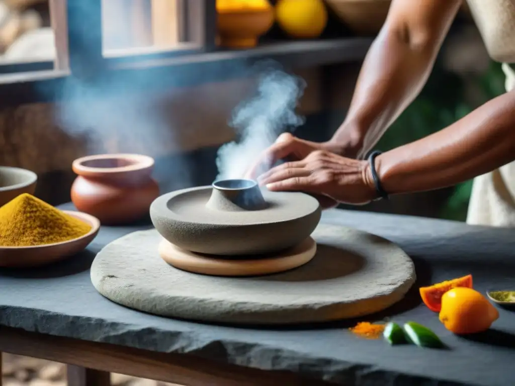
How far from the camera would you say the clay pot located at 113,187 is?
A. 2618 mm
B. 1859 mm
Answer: B.
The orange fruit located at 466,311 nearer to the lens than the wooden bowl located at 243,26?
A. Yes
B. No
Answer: A.
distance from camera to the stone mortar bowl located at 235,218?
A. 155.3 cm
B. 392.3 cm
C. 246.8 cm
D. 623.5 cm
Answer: A.
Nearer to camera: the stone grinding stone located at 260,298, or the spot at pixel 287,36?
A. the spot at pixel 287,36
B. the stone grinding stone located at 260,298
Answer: B.
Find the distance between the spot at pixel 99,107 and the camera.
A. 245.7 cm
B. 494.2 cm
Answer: A.
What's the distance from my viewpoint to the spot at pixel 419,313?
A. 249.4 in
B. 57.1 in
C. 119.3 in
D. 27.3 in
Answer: B.
